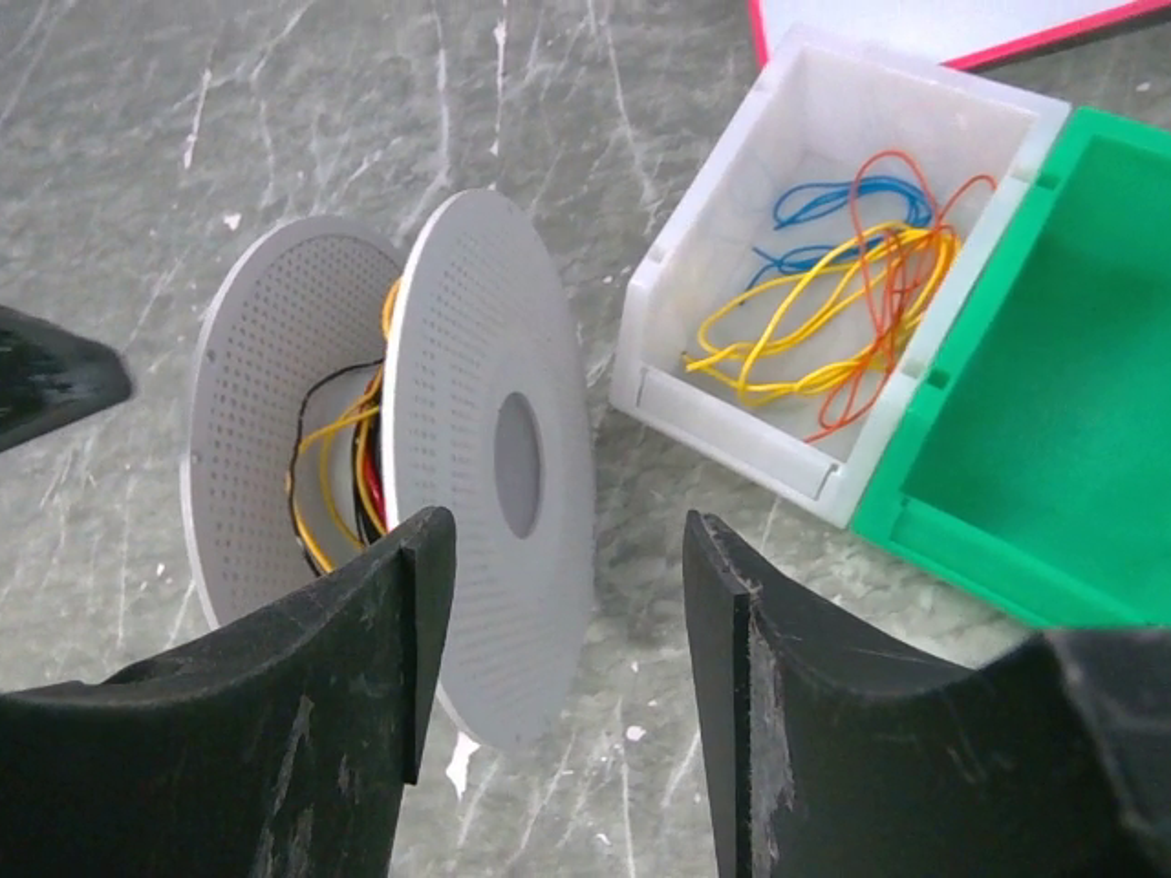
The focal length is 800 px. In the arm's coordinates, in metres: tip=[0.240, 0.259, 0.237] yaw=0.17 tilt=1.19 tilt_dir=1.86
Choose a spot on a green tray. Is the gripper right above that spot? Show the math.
Green tray: at (1118, 438)
Going straight down, the gripper lands at: (725, 625)
Offset right in the picture: about 0.171 m
Offset up in the picture: about 0.075 m
Picture right, in the arm's axes = (cos(yaw), sin(yaw)) = (cos(0.17), sin(0.17)) = (0.986, 0.169)
Picture up, in the arm's axes = (-sin(yaw), cos(yaw)) = (-0.169, 0.986)
Move = offset right * picture right + offset up * picture up = 0.171 * (0.986, 0.169) + 0.075 * (-0.169, 0.986) = (0.156, 0.103) m
New position = tip + move = (0.240, 0.259) + (0.156, 0.103) = (0.396, 0.362) m
Distance to move = sqrt(0.156^2 + 0.103^2) = 0.187 m
Lined up (within 0.02 m)? 0.187 >= 0.02, so no
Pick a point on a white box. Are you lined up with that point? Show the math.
White box: at (844, 101)
Going straight down, the gripper lands at: (725, 625)
Offset right in the picture: about 0.070 m
Offset up in the picture: about 0.225 m
Picture right, in the arm's axes = (cos(yaw), sin(yaw)) = (cos(0.17), sin(0.17)) = (0.986, 0.169)
Picture up, in the arm's axes = (-sin(yaw), cos(yaw)) = (-0.169, 0.986)
Move = offset right * picture right + offset up * picture up = 0.070 * (0.986, 0.169) + 0.225 * (-0.169, 0.986) = (0.031, 0.234) m
New position = tip + move = (0.240, 0.259) + (0.031, 0.234) = (0.271, 0.493) m
Distance to move = sqrt(0.031^2 + 0.234^2) = 0.236 m
Lined up (within 0.02 m)? 0.236 >= 0.02, so no
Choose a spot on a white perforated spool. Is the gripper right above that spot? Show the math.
White perforated spool: at (483, 330)
Going straight down, the gripper lands at: (725, 625)
Offset right in the picture: about -0.055 m
Offset up in the picture: about 0.082 m
Picture right, in the arm's axes = (cos(yaw), sin(yaw)) = (cos(0.17), sin(0.17)) = (0.986, 0.169)
Picture up, in the arm's axes = (-sin(yaw), cos(yaw)) = (-0.169, 0.986)
Move = offset right * picture right + offset up * picture up = -0.055 * (0.986, 0.169) + 0.082 * (-0.169, 0.986) = (-0.068, 0.072) m
New position = tip + move = (0.240, 0.259) + (-0.068, 0.072) = (0.172, 0.331) m
Distance to move = sqrt((-0.068)^2 + 0.072^2) = 0.099 m
Lined up (within 0.02 m)? 0.099 >= 0.02, so no
